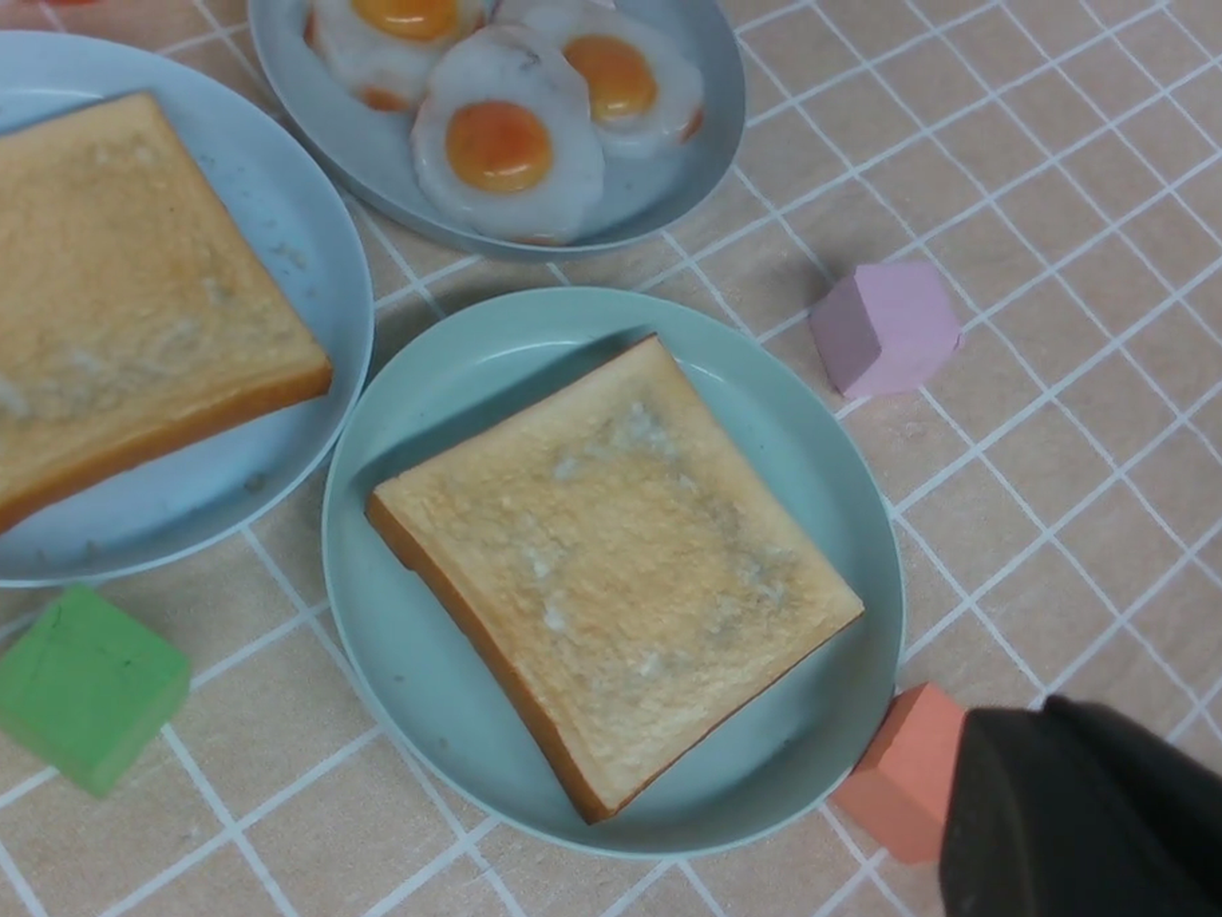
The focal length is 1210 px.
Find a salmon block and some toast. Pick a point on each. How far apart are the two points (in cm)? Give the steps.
Salmon block: pixel (904, 770), depth ≈ 34.6 cm
Toast: pixel (616, 576), depth ≈ 36.5 cm
Gap across the image ≈ 9.8 cm
Depth gap = 36.5 − 34.6 = 1.9 cm
Distance = √(gap across the image² + depth gap²) = √(9.8² + 1.9²) = 10.0 cm
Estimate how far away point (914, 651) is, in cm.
40.5
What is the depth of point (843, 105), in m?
0.52
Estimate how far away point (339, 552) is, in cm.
34.8
